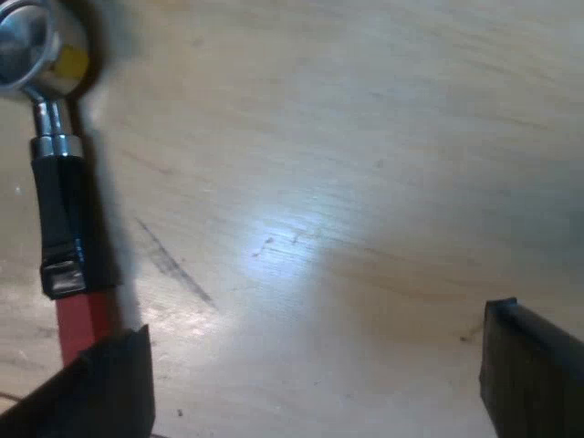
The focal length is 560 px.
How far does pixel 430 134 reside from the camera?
0.921 feet

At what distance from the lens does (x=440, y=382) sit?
0.283 metres

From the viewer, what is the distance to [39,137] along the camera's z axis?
29.0 centimetres

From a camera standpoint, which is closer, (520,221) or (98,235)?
(520,221)

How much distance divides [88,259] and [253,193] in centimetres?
9.0

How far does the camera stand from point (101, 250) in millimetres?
304

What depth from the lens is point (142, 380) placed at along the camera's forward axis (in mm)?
101

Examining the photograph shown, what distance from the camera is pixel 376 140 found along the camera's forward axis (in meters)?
0.285

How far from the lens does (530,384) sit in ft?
0.292

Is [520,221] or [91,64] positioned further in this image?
[91,64]

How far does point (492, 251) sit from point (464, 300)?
0.028 meters

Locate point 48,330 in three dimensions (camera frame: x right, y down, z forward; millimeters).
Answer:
(-140, 57, 314)

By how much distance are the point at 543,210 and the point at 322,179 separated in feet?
0.358

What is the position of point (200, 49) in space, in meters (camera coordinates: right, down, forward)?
(-0.053, -0.095, 0.297)

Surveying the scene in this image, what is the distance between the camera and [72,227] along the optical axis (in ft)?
0.935

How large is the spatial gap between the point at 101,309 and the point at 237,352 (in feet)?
0.243

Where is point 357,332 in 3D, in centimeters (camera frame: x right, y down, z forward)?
(2.9, 5.4, 28.9)

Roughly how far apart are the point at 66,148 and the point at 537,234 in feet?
0.792

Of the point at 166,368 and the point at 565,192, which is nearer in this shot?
the point at 565,192

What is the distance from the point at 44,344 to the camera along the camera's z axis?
12.39 inches

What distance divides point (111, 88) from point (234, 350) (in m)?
0.157
